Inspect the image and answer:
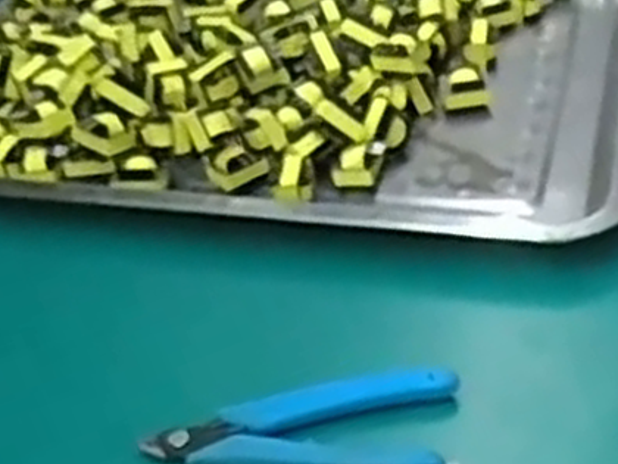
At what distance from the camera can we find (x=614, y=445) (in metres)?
0.41

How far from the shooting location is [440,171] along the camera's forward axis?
0.58m

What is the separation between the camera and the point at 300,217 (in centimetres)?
53.6

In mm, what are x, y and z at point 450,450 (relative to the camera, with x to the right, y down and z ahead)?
(53, 81, 427)

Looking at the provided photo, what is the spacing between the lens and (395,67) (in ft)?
1.98

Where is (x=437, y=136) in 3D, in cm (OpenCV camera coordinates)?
(6.7, -5.0, 60.3)

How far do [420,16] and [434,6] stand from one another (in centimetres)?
1.2

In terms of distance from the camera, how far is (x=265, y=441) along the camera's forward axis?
17.19 inches

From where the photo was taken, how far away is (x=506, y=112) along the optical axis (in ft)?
2.03

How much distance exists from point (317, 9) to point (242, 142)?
0.479 feet

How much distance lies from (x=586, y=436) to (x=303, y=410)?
0.355 feet

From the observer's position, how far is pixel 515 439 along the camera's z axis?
16.69 inches

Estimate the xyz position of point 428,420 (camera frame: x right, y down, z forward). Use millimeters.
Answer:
(46, 72, 439)

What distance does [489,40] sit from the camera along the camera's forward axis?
2.134 feet

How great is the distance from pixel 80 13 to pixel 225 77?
157 millimetres

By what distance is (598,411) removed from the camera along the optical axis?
1.399 ft
